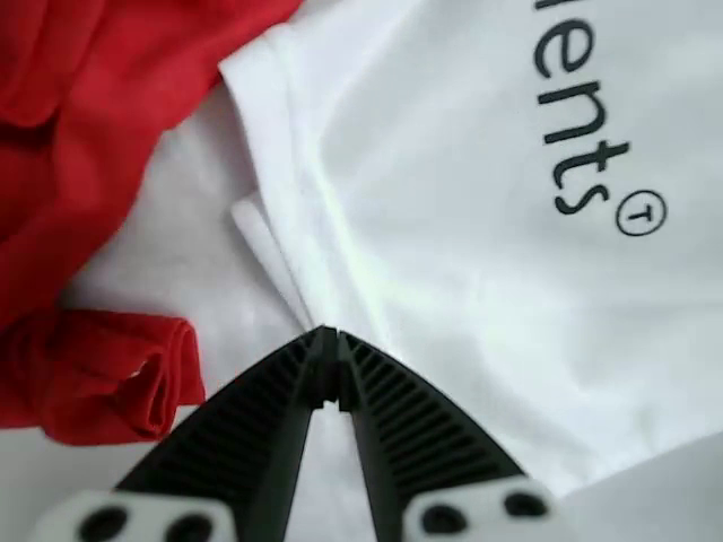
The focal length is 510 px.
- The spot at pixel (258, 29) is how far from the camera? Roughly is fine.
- About 11 centimetres
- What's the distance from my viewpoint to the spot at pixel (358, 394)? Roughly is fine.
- About 10 centimetres
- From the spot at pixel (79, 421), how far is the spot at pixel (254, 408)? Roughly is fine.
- About 6 centimetres
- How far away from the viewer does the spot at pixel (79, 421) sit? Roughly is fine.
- About 13 centimetres
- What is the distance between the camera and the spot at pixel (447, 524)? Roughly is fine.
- About 8 centimetres
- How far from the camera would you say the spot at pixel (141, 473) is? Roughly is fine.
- About 8 centimetres
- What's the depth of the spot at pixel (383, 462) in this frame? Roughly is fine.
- About 9 centimetres
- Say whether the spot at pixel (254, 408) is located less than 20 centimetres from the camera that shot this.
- Yep
